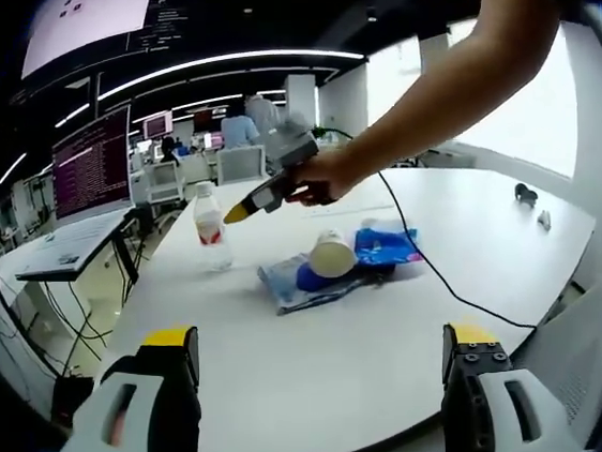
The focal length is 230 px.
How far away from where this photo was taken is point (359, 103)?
14.491 feet

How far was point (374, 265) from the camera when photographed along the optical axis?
1.200 feet

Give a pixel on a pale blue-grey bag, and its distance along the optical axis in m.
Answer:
(292,288), 0.367 m

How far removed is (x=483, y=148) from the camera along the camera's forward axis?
192.8cm

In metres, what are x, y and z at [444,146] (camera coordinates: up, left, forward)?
(1.120, -1.940, 2.537)

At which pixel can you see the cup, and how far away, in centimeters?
(332,255), 36.8 centimeters

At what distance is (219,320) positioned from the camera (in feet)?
1.03

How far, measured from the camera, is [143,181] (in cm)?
236.7

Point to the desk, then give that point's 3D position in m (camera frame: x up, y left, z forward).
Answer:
(376, 344), at (-0.153, -0.097, 0.255)

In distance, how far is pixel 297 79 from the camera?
16.335 ft

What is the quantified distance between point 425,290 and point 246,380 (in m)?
0.31

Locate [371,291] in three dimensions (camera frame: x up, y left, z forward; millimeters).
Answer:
(-108, -115, 351)

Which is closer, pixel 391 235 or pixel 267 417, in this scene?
pixel 267 417

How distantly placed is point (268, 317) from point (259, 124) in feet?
8.61

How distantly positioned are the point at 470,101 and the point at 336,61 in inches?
223.33

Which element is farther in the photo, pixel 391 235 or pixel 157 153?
pixel 157 153

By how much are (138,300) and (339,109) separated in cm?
602.4

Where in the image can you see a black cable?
(451, 290)

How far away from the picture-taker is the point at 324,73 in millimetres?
5157

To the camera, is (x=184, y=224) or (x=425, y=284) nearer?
(x=425, y=284)

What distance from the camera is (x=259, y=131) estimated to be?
255.0 cm
